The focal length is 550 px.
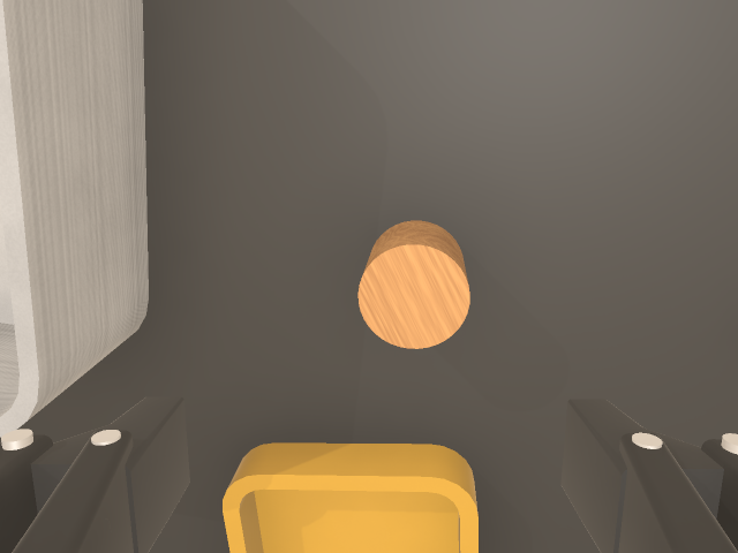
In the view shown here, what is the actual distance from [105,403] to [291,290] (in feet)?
0.371

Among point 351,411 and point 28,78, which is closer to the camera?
point 28,78

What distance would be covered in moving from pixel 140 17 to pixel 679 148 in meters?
0.207

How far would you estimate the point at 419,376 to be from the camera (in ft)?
0.808

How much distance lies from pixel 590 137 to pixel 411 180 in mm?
69

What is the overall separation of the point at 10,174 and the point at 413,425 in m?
0.184

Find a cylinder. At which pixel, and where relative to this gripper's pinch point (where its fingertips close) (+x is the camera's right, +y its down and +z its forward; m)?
(414, 286), offset (0.015, -0.032, 0.077)

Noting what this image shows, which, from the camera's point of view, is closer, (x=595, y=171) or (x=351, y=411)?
(x=595, y=171)

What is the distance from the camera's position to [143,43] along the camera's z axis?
213mm

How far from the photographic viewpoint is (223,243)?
0.236 m

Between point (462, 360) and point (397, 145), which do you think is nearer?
point (397, 145)

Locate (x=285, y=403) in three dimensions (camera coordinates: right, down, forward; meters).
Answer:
(-0.039, 0.059, 0.258)

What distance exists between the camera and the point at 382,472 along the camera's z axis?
9.43 inches

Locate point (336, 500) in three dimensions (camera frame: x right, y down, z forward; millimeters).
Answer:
(-16, 109, 269)

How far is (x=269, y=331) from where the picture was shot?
0.247 m

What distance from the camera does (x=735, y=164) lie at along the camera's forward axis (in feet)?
0.672

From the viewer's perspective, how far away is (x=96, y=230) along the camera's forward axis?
198 millimetres

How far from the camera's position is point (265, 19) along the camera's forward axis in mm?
206
